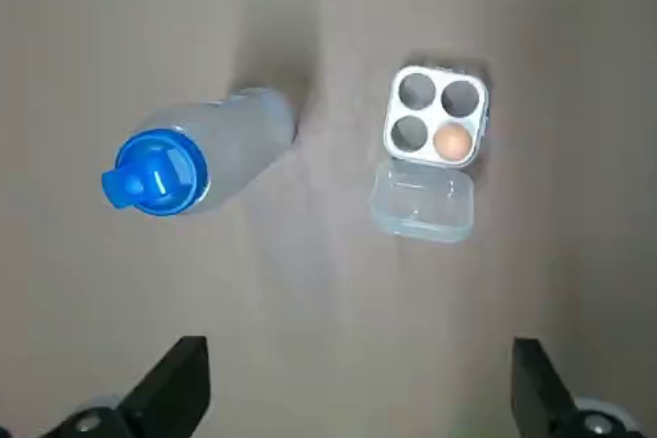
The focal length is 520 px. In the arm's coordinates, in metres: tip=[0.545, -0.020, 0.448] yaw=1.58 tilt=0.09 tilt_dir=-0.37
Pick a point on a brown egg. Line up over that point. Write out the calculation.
Brown egg: at (451, 141)
Going straight down, the gripper lands at: (403, 142)
Offset right in the image ≈ 0.052 m
Offset up in the image ≈ 0.005 m
Image right, in the arm's axes = (cos(yaw), sin(yaw)) = (cos(1.58), sin(1.58)) = (-0.009, 1.000)
Image up, in the arm's axes = (-sin(yaw), cos(yaw)) = (-1.000, -0.009)
Move = offset right × image right + offset up × image up = 0.052 × (-0.009, 1.000) + 0.005 × (-1.000, -0.009) = (-0.005, 0.052) m
Goal = tip + move = (0.545, -0.020) + (-0.005, 0.052) = (0.540, 0.032) m
Length of the move = √((-0.005)² + 0.052²) = 0.052 m
Lined up before moving (within 0.02 m)? 0.052 ≥ 0.02, so no
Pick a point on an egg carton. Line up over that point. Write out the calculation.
Egg carton: at (432, 98)
Going straight down, the gripper lands at: (403, 142)
Offset right in the image ≈ 0.031 m
Offset up in the image ≈ 0.048 m
Image right, in the arm's axes = (cos(yaw), sin(yaw)) = (cos(1.58), sin(1.58)) = (-0.009, 1.000)
Image up, in the arm's axes = (-sin(yaw), cos(yaw)) = (-1.000, -0.009)
Move = offset right × image right + offset up × image up = 0.031 × (-0.009, 1.000) + 0.048 × (-1.000, -0.009) = (-0.048, 0.031) m
Goal = tip + move = (0.545, -0.020) + (-0.048, 0.031) = (0.497, 0.011) m
Length of the move = √((-0.048)² + 0.031²) = 0.057 m
Lined up before moving (within 0.02 m)? 0.057 ≥ 0.02, so no
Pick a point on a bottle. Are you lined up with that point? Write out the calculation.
Bottle: at (193, 154)
Going straight down, the gripper lands at: (403, 142)
Offset right in the image ≈ -0.145 m
Offset up in the image ≈ 0.021 m (measured in the arm's xy plane; from this camera angle, the point appears below the landing spot)
Image right, in the arm's axes = (cos(yaw), sin(yaw)) = (cos(1.58), sin(1.58)) = (-0.009, 1.000)
Image up, in the arm's axes = (-sin(yaw), cos(yaw)) = (-1.000, -0.009)
Move = offset right × image right + offset up × image up = -0.145 × (-0.009, 1.000) + 0.021 × (-1.000, -0.009) = (-0.020, -0.145) m
Goal = tip + move = (0.545, -0.020) + (-0.020, -0.145) = (0.525, -0.165) m
Length of the move = √((-0.020)² + (-0.145)²) = 0.146 m
Lined up (within 0.02 m)? 0.146 ≥ 0.02, so no
